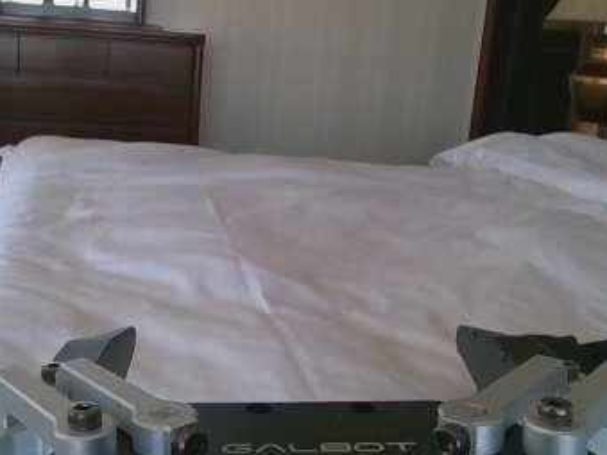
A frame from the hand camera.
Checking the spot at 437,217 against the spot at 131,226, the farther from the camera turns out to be the spot at 437,217.
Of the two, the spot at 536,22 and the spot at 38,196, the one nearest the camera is the spot at 38,196.
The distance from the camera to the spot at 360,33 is 355 centimetres.
